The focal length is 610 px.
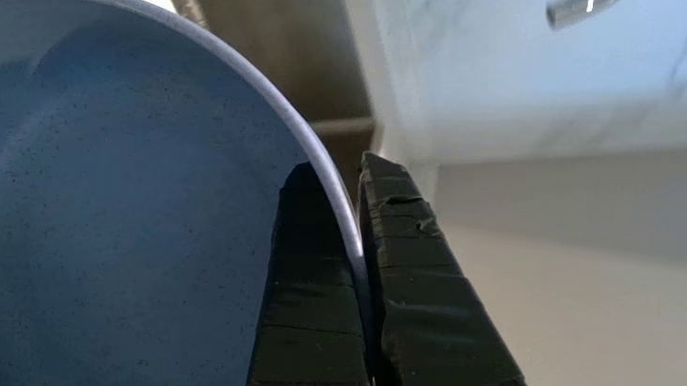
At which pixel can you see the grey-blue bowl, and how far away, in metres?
[8,266], 0.131 metres

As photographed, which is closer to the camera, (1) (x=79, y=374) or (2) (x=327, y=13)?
(1) (x=79, y=374)

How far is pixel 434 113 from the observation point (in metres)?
1.086

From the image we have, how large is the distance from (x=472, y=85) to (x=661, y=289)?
430 mm

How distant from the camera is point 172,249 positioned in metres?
0.128

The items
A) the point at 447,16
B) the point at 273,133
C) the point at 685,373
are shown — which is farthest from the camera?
the point at 447,16

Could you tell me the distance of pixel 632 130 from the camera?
1000 mm

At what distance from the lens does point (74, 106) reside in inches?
4.75

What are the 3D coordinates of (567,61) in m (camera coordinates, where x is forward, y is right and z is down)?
(0.974, 0.343, -0.202)

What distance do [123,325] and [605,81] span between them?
97.9cm

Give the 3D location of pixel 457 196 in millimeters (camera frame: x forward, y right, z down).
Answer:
(1023, 184, 6)

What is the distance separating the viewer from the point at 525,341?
2.584 ft

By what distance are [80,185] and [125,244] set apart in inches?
0.62

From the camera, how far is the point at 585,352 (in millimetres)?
754

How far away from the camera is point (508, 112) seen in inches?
41.33

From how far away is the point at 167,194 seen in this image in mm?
126

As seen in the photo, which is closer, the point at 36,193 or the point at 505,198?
the point at 36,193

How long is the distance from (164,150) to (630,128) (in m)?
1.009
